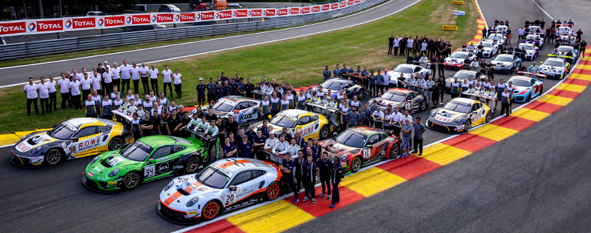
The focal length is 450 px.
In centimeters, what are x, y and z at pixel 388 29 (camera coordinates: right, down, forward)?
(989, -924, 4775)

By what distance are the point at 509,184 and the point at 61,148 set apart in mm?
14118

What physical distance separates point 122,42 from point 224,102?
1769cm

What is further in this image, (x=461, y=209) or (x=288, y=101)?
(x=288, y=101)

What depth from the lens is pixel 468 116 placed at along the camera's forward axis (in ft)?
63.9

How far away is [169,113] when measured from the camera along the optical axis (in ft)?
53.8

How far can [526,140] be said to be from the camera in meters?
18.4

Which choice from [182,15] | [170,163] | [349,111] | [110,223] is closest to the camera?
[110,223]

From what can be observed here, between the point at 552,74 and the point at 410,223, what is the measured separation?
24.1 m

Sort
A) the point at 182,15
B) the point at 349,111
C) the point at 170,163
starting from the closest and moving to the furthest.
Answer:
the point at 170,163 < the point at 349,111 < the point at 182,15

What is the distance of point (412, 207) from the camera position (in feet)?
40.4

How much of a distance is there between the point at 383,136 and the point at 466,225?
502 centimetres

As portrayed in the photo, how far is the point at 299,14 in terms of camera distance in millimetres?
48906

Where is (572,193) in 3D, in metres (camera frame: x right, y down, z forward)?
(8.24, 2.29, 13.38)

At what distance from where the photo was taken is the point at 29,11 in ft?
182

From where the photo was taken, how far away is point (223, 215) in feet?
38.1

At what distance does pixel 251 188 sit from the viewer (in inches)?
474

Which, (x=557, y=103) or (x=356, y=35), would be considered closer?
(x=557, y=103)

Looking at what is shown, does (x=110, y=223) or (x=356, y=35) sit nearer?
(x=110, y=223)

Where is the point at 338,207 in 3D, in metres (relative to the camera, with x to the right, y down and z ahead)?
(1.18, 2.49, 12.29)

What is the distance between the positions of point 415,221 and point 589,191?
6.16 m

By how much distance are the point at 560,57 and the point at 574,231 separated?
26.6 meters

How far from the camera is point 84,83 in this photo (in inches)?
768
